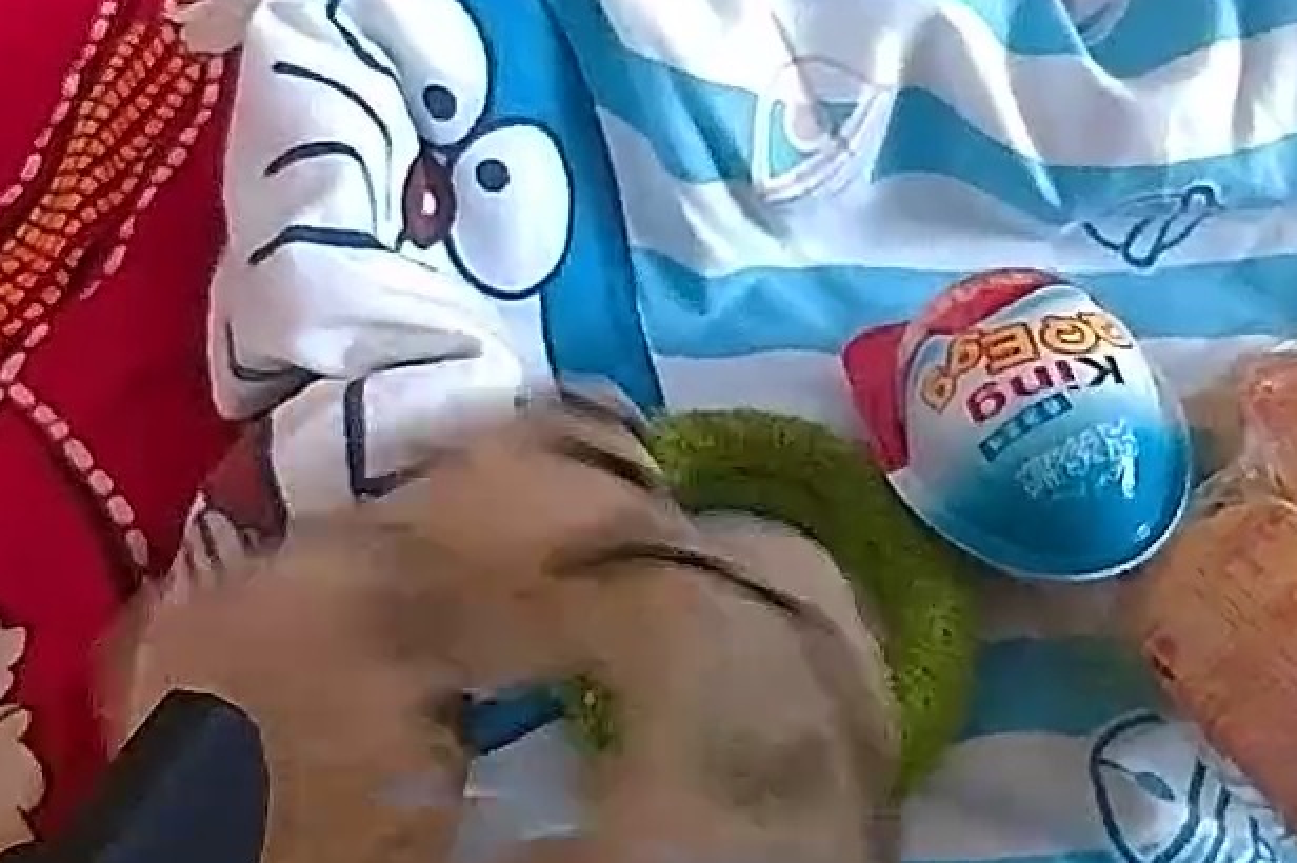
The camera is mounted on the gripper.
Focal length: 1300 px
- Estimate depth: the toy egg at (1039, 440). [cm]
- That's 20 cm.
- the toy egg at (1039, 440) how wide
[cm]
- About 6 cm, judging by the image.
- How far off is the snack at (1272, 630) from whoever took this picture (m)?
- That's 0.18 m.
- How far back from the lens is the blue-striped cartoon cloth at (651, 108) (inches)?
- Approximately 9 in.
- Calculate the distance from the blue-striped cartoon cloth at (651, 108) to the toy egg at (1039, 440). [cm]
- approx 9 cm
